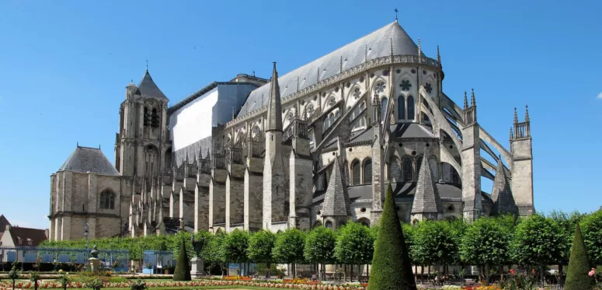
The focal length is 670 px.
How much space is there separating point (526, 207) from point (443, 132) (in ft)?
30.1

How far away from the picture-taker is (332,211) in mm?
45469

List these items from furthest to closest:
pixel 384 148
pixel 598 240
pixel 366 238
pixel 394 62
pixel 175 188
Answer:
pixel 175 188, pixel 394 62, pixel 384 148, pixel 366 238, pixel 598 240

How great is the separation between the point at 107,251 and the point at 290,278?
74.5ft

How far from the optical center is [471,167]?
142 ft

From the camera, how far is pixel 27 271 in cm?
4756

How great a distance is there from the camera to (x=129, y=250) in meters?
60.7

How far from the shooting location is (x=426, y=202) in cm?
4259

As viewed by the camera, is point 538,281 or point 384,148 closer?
point 538,281

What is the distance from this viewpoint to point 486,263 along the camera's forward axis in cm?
3697

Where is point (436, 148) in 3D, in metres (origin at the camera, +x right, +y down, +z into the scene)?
(10.14, 0.23, 50.22)

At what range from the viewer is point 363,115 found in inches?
2279

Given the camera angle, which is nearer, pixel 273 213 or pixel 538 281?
pixel 538 281

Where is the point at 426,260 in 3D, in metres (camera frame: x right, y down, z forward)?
(7.15, 6.58, 38.03)

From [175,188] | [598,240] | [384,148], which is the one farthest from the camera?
[175,188]

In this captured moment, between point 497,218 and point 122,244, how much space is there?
37.3 m

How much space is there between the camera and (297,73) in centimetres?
7631

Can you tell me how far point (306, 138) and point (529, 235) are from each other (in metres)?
20.6

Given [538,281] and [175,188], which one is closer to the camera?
[538,281]

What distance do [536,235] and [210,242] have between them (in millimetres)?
25279

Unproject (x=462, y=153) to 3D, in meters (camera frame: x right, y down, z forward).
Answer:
(10.73, 0.57, 44.44)

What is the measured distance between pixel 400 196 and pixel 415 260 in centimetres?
934

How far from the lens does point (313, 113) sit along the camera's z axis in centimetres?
6234
